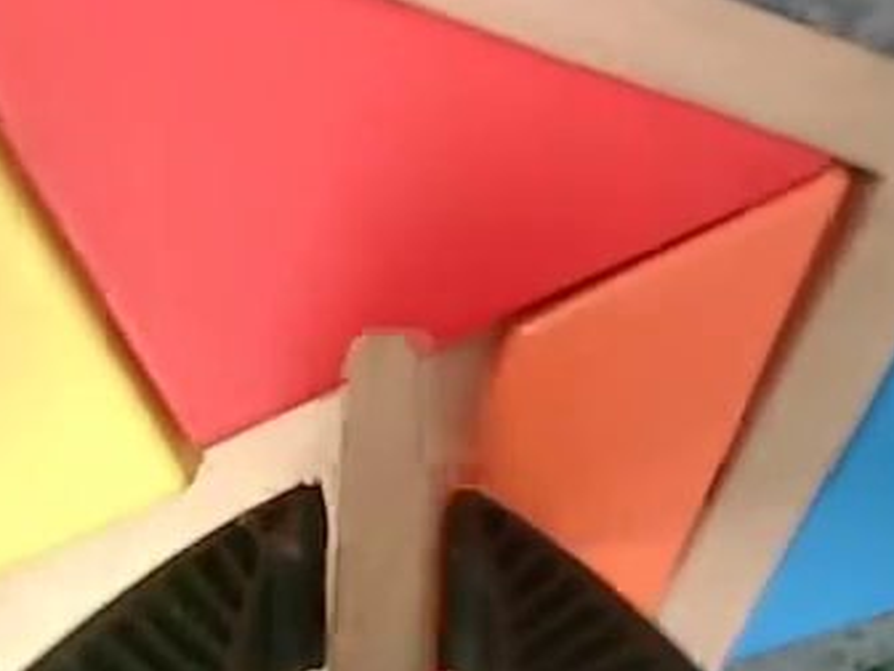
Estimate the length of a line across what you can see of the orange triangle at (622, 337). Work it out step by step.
Physical size ≈ 2.3 cm
Endpoints: (550, 303), (755, 399)
Size in the image = √((755 − 550)² + (399 − 303)²) = 226 px
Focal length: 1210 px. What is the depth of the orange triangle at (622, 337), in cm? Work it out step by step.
Distance from the camera = focal length × physical size ÷ size in the image = 1210 × 2.3 ÷ 226 = 12.3 cm
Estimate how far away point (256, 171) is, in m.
0.116
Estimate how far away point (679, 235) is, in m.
0.118
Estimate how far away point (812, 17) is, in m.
0.117
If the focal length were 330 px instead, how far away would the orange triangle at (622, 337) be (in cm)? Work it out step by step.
Distance from the camera = focal length × physical size ÷ size in the image = 330 × 2.3 ÷ 226 = 3.4 cm
